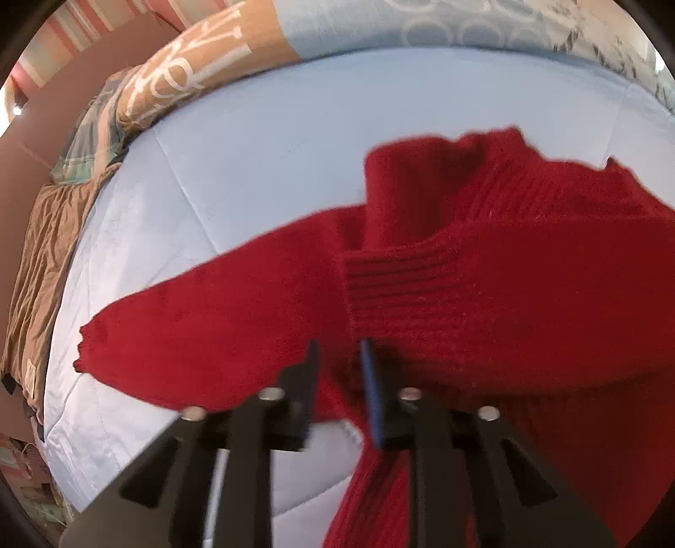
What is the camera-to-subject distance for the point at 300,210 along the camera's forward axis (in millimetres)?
200

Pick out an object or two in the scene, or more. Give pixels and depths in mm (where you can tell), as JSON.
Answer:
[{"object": "brown cloth", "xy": [38, 261]}, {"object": "pale blue bedspread", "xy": [253, 148], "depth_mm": 261}, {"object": "red knitted sweater", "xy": [485, 295], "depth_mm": 111}, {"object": "ribbed cuff", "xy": [392, 283], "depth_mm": 124}, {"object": "patterned pillow", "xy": [211, 72], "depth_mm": 363}]

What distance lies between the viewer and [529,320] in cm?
10.2

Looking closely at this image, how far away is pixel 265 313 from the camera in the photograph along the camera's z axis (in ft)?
0.520

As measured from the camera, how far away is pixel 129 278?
0.236 meters

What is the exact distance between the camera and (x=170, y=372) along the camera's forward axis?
0.159m

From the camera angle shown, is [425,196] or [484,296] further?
[425,196]

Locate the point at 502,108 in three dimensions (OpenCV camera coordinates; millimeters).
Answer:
(176, -180, 192)

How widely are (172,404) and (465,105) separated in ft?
1.257

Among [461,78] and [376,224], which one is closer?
[376,224]

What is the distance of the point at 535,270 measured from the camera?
0.354ft

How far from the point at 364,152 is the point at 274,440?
0.218m

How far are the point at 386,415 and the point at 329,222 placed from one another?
5.17 inches

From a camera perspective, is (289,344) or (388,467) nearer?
(388,467)

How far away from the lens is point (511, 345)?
0.329ft

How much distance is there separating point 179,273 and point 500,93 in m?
0.403

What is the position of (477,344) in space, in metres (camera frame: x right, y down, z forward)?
(0.065, 0.031, 0.105)

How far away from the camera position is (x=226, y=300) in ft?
0.571
